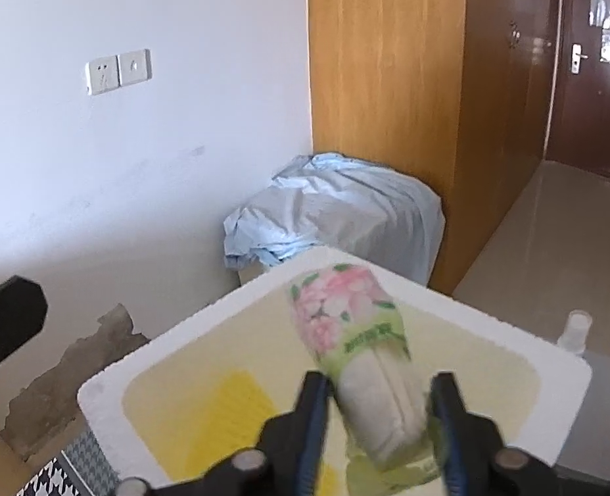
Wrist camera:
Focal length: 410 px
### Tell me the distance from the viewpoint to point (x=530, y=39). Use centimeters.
175.9 centimeters

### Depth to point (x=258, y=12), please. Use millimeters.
1145 millimeters

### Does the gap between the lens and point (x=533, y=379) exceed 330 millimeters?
Nope

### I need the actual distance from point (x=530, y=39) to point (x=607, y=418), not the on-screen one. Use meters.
2.211 meters

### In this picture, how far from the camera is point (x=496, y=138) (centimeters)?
159.1 centimeters

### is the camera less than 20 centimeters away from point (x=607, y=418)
Nope

